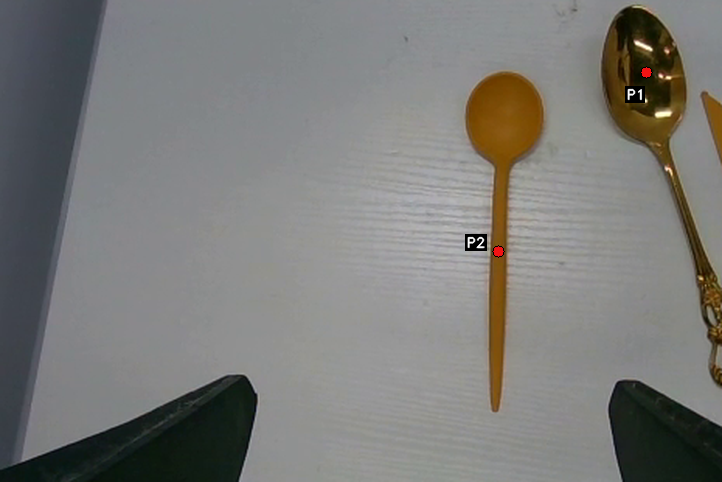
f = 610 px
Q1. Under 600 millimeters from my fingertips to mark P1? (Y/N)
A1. Y

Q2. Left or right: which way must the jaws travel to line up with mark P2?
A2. Right

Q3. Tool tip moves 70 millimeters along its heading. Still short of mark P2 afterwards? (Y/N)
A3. Y

